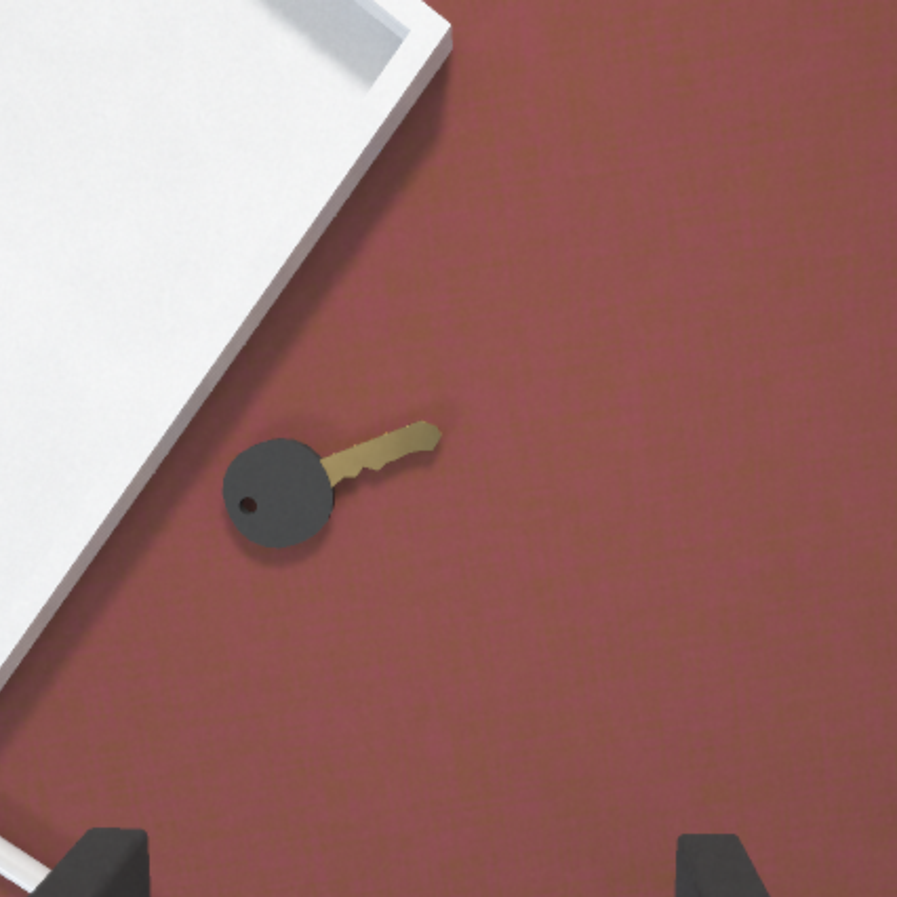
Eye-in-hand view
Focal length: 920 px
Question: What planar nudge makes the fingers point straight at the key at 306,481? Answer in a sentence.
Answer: That's 0.032 meters left and 0.041 meters up.

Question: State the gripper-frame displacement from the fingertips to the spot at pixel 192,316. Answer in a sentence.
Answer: Head 0.055 meters left, 0.077 meters up and 0.093 meters forward.

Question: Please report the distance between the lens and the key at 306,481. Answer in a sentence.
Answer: It's 0.204 meters away.

